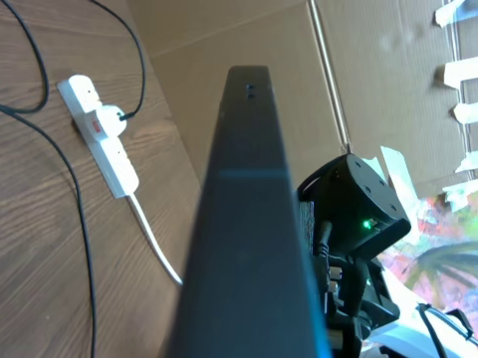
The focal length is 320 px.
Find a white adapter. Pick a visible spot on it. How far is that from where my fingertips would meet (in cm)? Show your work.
Where the fingertips would meet: pixel (248, 294), depth ≈ 9.5 cm
White adapter: pixel (97, 117), depth ≈ 48.4 cm
Forward = object depth − fingertip depth = 48.4 − 9.5 = 38.9 cm
Right of the fingertips ≈ -23.2 cm
Down from the fingertips ≈ -12.7 cm
Distance = √(forward² + right² + down²) = √(38.9² + (-23.2)² + (-12.7)²) = 47.0 cm
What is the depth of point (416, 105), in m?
0.870
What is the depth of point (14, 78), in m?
0.417
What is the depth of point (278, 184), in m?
0.063
